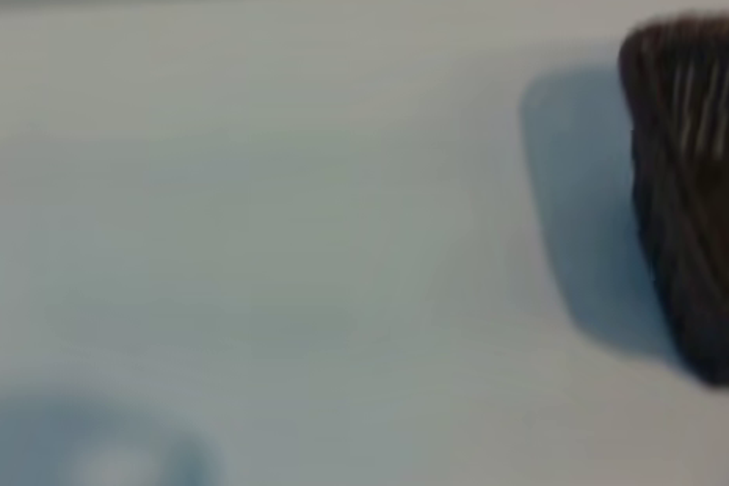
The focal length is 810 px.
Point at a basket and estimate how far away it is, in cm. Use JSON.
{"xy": [695, 196], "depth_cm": 37.9}
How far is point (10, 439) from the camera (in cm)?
37.9
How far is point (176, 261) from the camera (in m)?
0.428
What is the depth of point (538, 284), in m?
0.424
